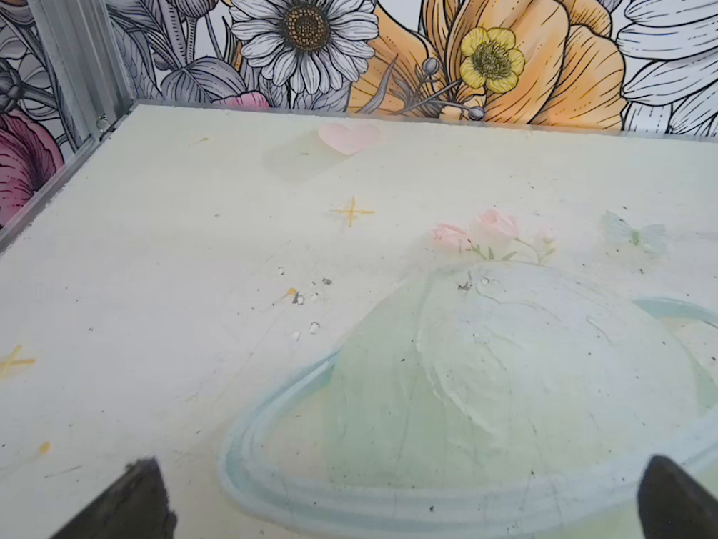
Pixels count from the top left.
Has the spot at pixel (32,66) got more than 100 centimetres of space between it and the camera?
No

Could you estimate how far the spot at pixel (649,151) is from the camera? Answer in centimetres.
About 39.4 centimetres

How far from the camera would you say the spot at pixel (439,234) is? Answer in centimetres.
About 32.3 centimetres

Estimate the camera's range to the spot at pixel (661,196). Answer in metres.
About 0.348 metres

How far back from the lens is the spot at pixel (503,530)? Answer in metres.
About 0.198 metres

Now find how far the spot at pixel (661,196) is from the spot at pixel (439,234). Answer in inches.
About 7.3 inches

